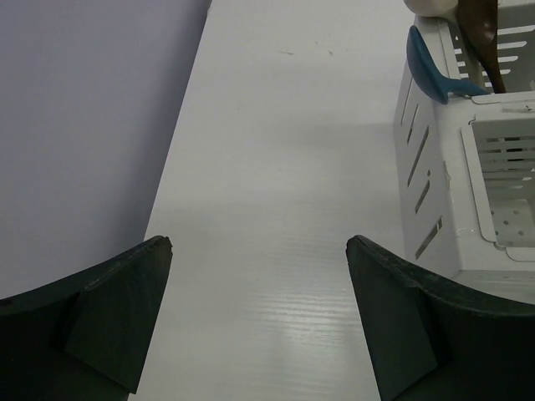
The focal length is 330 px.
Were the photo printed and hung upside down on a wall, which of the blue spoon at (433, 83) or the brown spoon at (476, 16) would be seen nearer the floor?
The brown spoon.
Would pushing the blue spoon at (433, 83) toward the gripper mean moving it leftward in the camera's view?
Yes.
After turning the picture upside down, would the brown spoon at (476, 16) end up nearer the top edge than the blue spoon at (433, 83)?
No.
